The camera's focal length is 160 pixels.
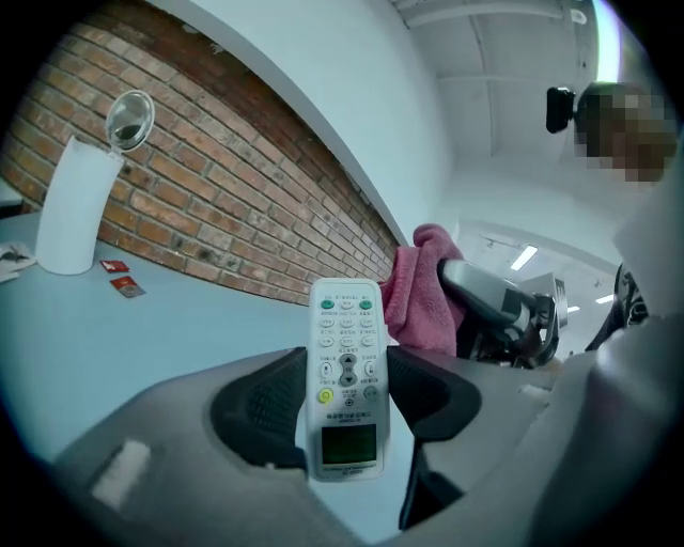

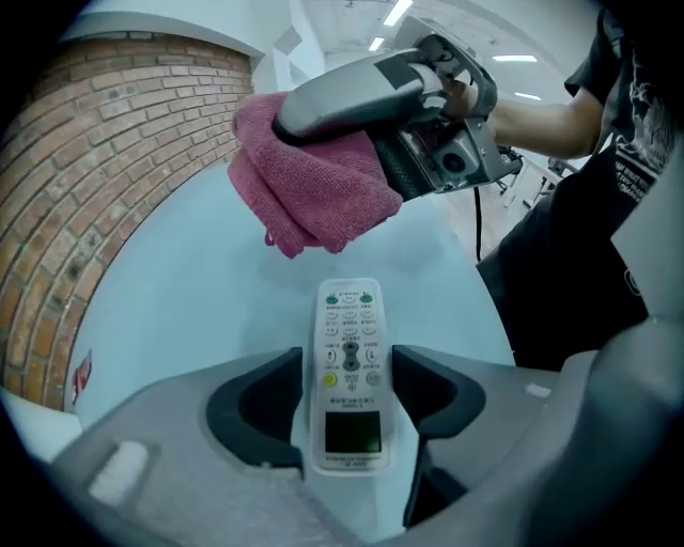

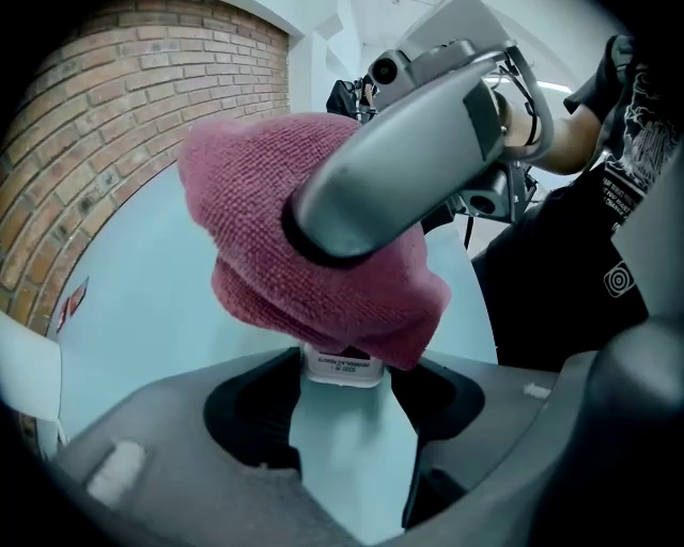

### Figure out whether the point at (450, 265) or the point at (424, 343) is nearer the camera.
The point at (424, 343)

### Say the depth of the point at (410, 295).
Approximately 2.7 inches

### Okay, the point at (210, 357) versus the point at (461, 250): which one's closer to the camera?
The point at (210, 357)

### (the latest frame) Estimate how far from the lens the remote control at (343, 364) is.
Approximately 3.2 inches

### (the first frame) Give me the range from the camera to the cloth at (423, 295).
Approximately 3.9 inches

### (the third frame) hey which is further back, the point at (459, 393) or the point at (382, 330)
The point at (382, 330)

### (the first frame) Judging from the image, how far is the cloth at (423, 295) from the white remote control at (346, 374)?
Approximately 2.7 inches

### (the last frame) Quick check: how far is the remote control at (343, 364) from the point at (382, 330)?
Approximately 1.4 inches

